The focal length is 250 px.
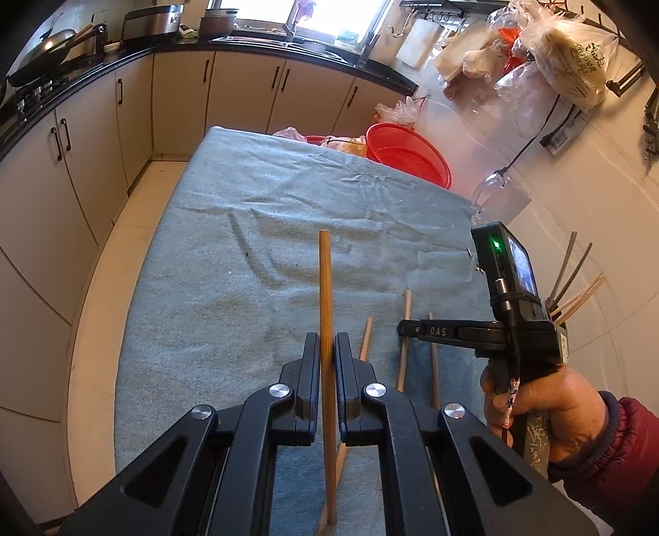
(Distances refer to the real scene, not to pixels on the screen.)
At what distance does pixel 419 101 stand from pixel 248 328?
54.72 inches

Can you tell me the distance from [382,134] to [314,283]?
2.591 feet

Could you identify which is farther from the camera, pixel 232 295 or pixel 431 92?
pixel 431 92

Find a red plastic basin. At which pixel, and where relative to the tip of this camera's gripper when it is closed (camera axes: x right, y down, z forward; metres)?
[408, 147], offset (0.322, -0.535, 0.739)

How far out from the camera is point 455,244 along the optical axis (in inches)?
17.01

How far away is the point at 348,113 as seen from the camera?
3.951ft

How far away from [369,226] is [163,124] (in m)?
1.469

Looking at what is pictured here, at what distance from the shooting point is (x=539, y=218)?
1.684 ft

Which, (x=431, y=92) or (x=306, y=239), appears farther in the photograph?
(x=431, y=92)

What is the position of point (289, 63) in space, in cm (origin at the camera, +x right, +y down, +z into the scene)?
(-18.8, -105.0, 91.8)

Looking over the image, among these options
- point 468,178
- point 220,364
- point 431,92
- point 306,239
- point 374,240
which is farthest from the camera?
point 431,92

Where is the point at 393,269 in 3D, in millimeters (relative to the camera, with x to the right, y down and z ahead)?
(90, -8, 334)

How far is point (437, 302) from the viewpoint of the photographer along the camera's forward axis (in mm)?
330

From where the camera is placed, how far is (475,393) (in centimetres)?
26.8

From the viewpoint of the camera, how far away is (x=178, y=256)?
0.763 ft

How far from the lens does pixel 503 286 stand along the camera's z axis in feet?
0.493

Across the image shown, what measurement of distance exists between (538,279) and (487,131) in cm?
55.0

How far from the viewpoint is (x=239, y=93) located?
3.339 feet
